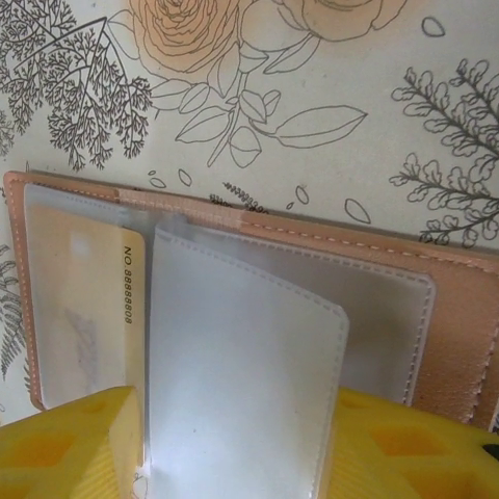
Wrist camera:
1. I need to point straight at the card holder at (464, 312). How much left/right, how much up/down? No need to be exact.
right 5 centimeters, then up 3 centimeters
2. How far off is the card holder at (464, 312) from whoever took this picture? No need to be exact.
8 centimeters
